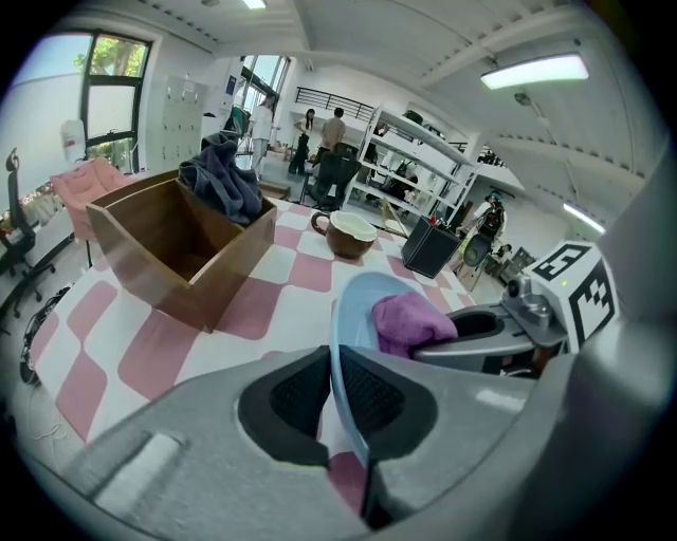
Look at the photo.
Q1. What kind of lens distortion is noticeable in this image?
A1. It has a strong fisheye effect, with curved lines and dark corners.

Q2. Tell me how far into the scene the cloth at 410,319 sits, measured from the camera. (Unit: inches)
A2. About 5.1 inches

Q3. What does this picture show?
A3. A gripper's jaws hold the rim of a light blue dish with a purple cloth in it, on a checked tabletop that also has a wooden box and a brown cup, with people and shelves in the room behind.

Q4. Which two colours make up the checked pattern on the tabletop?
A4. The pattern is pink and white.

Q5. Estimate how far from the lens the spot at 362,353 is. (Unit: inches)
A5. About 3.6 inches

